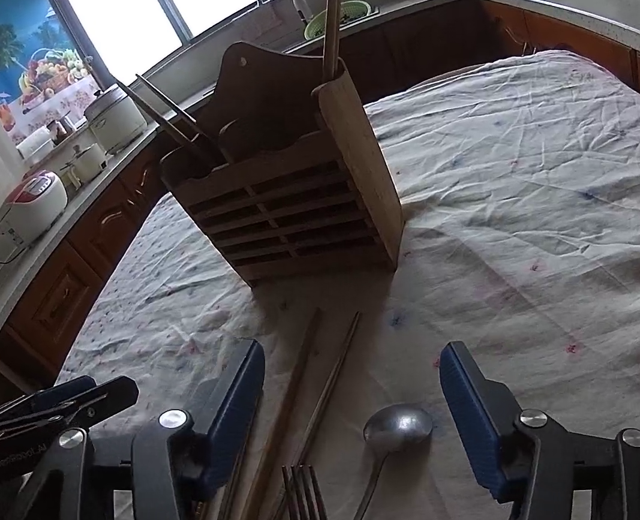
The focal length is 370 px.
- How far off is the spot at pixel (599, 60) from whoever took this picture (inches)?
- 16.1 in
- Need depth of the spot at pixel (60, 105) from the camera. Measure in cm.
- 166.1 cm
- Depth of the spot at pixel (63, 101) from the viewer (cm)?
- 168.4 cm
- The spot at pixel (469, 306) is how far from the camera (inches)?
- 8.3 in
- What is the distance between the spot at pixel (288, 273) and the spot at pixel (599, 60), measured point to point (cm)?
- 59.5 cm
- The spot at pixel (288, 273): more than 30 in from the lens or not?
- no
